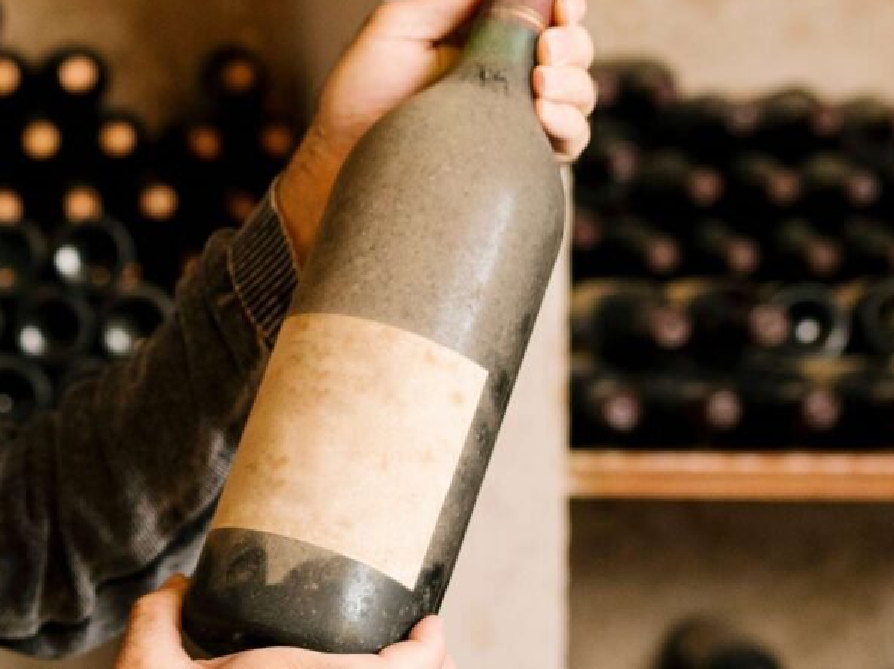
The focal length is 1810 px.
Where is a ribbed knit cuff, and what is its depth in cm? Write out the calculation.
Location: (264, 269)
Endpoints: (268, 345), (271, 187)
Size in the image = sqrt((271 - 268)^2 + (345 - 187)^2) = 158 px
Real size: about 8.4 cm
Distance = focal length * real size / size in the image = 1810 * 8.4 / 158 = 96.2 cm
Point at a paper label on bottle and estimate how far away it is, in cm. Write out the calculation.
Location: (354, 442)
Endpoints: (297, 538), (414, 334)
Size in the image = sqrt((414 - 297)^2 + (538 - 334)^2) = 235 px
Real size: about 9.6 cm
Distance = focal length * real size / size in the image = 1810 * 9.6 / 235 = 73.9 cm
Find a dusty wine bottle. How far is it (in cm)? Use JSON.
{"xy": [399, 352], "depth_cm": 74.0}
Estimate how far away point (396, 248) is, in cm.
75.9
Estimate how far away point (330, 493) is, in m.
0.724
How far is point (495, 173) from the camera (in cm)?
78.6
